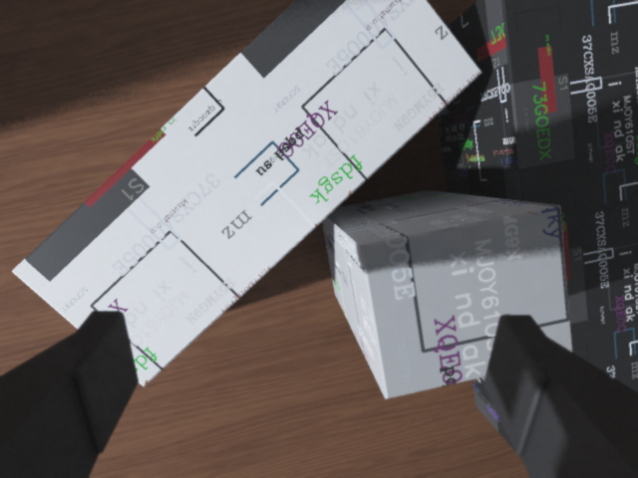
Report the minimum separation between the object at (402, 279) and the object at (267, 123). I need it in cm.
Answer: 0.5 cm
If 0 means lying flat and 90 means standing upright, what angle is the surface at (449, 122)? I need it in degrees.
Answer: 90 deg
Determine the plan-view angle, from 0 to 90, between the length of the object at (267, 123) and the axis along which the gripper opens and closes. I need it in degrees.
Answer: 43 deg
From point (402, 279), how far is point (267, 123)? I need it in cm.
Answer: 8.0 cm
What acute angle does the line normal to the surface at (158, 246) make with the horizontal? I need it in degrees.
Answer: 90 deg
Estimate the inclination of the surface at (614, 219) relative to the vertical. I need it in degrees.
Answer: 90 deg
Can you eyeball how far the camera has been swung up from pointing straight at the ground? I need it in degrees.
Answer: 10 deg
